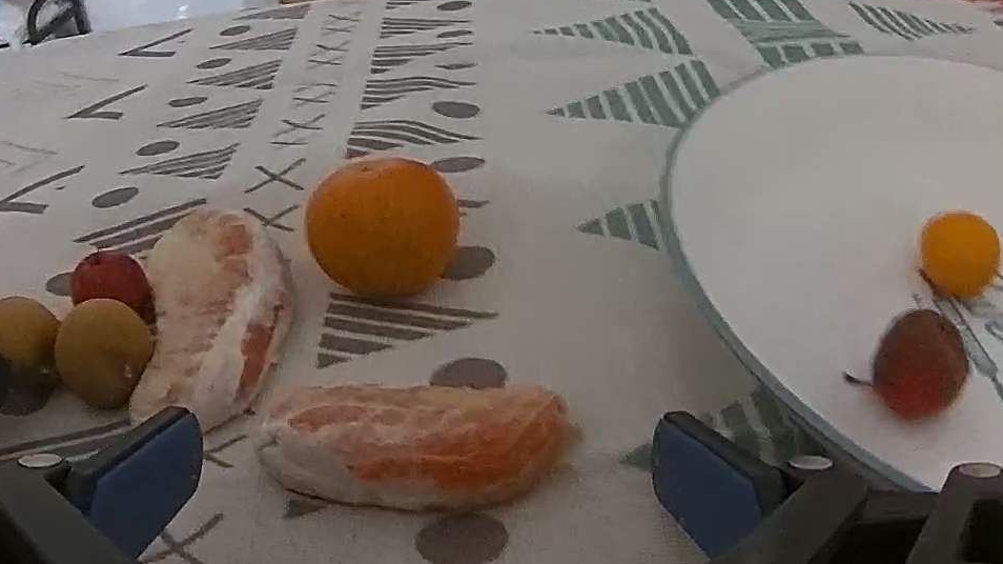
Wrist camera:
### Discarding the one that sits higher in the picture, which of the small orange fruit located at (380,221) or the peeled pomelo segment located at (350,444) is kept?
the peeled pomelo segment

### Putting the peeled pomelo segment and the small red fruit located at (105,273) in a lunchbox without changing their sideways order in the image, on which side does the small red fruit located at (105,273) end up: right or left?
left

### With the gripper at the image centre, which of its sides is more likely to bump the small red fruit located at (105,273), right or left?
left

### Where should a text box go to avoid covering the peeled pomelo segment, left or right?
right

